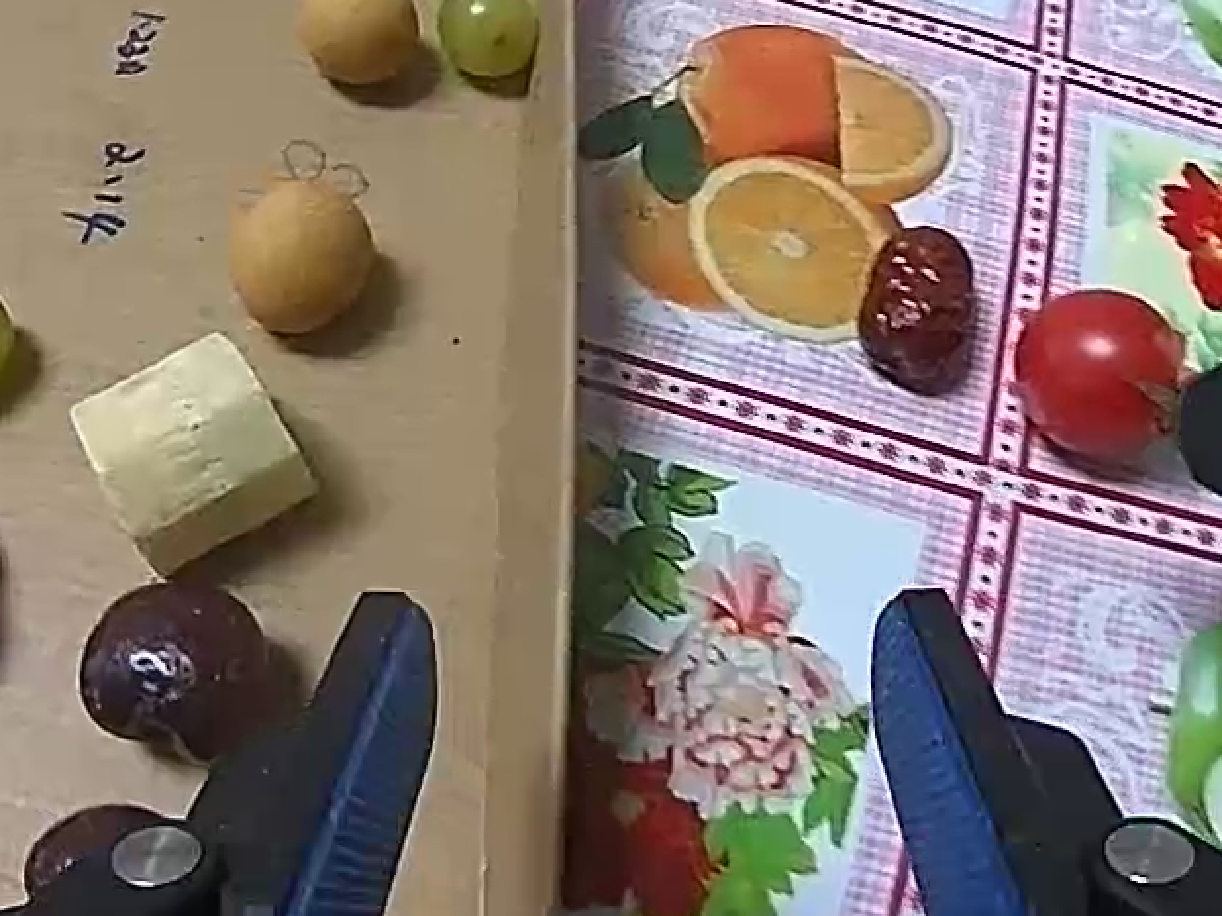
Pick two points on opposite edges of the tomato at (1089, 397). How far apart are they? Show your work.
Real size ≈ 3.2 cm
Opposite edges: (1075, 456), (1117, 290)
Size in the image = √((1117 - 1075)² + (456 - 290)²) = 171 px
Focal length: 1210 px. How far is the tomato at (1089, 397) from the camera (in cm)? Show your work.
Distance = focal length · real size / size in the image = 1210 · 3.2 / 171 = 22.6 cm
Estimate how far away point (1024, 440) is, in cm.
22.9
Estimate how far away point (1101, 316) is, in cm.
21.2
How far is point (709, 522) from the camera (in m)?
0.214
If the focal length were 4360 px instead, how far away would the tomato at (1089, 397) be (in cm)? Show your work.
Distance = focal length · real size / size in the image = 4360 · 3.2 / 171 = 81.6 cm
